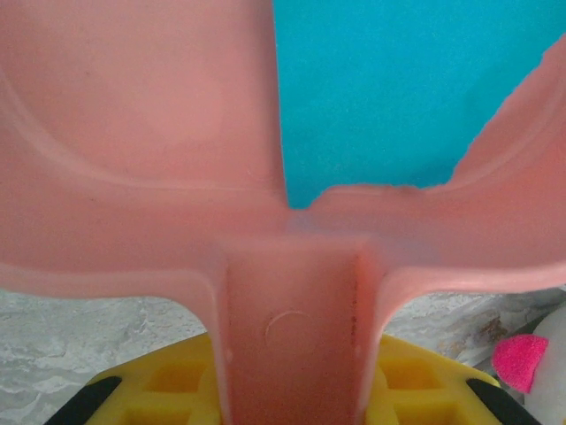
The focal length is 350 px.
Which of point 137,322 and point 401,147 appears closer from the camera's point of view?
point 401,147

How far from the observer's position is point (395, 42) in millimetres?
68

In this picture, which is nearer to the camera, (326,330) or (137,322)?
(326,330)

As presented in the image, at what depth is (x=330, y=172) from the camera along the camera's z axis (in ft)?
0.25

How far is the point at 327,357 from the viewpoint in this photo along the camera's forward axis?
0.204 feet

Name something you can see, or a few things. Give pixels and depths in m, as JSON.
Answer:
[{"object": "teal scrap", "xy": [398, 88], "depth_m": 0.071}]

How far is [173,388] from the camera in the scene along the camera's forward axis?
7.2cm

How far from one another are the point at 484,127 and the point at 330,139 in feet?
0.11

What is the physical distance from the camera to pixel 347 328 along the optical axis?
2.36 inches

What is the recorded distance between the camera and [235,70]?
73 mm

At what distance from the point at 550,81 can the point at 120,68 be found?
3.51 inches

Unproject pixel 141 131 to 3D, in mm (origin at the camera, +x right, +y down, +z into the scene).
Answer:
(-32, -18, 76)

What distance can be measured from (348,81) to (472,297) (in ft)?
0.81

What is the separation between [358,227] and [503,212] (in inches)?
1.16

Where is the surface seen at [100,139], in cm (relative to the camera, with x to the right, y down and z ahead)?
(-4.1, -1.6, 7.6)

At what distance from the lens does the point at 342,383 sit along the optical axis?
6.3cm

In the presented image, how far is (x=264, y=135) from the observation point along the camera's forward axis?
3.05 inches
